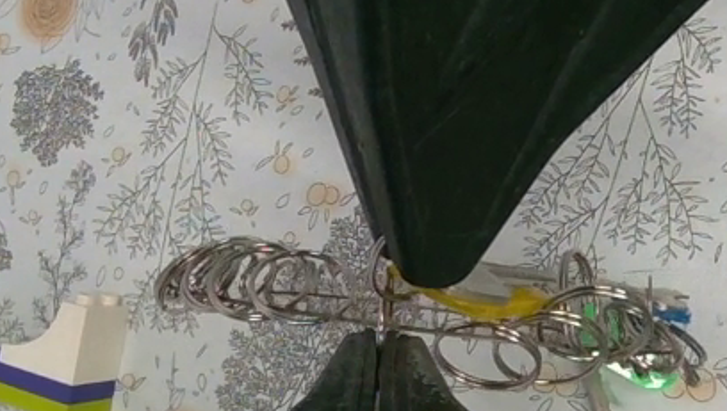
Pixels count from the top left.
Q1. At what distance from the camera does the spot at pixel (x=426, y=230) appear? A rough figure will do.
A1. It's roughly 12 centimeters from the lens.

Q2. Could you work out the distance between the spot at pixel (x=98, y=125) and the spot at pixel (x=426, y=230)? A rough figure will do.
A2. I get 34 centimeters.

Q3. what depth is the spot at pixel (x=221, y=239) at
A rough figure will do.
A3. The camera is 38 centimeters from the spot at pixel (x=221, y=239).

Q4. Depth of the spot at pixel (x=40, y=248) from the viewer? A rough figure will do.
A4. Estimated at 42 centimeters.

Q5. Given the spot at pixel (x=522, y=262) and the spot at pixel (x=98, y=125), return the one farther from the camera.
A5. The spot at pixel (x=98, y=125) is the more distant one.

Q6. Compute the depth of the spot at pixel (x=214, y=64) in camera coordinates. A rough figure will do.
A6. Maybe 39 centimeters.

